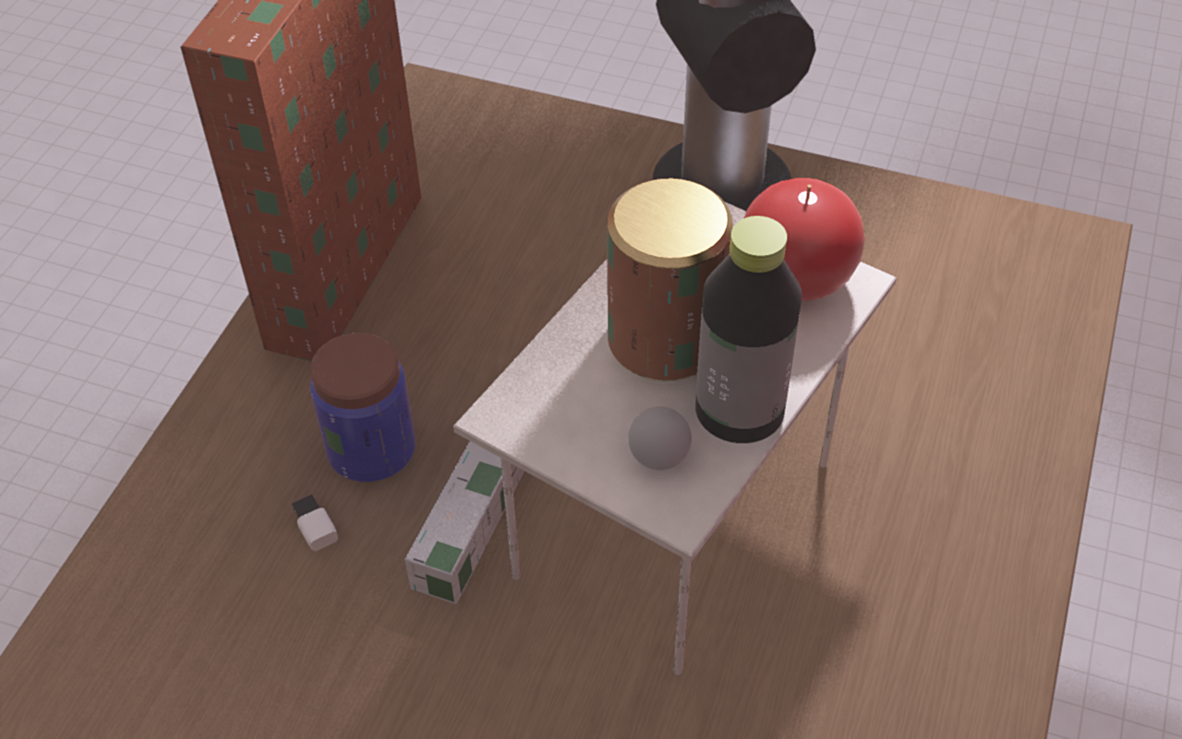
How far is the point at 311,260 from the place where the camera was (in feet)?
3.647

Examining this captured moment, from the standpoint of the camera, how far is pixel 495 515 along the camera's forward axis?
1072 mm

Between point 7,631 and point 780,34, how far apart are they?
135.5cm

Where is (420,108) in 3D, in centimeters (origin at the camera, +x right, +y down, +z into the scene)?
(-16.2, -24.8, 139.0)

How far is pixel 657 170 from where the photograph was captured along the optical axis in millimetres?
1280

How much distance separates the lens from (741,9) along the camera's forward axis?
109.2 centimetres

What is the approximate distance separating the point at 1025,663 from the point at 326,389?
1.714 feet

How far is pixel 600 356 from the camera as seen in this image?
93.4 cm

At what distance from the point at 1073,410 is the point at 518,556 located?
0.456m

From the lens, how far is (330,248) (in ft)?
3.738

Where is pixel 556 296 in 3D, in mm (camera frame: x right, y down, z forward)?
(-29, -62, 1232)

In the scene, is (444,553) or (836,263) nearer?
(836,263)

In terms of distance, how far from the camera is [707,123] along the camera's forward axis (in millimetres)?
1188

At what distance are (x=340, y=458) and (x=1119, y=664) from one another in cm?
120.4

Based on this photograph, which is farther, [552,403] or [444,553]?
[444,553]

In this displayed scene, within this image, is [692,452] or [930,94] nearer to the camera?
[692,452]

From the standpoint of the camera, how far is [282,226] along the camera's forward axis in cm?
106.9
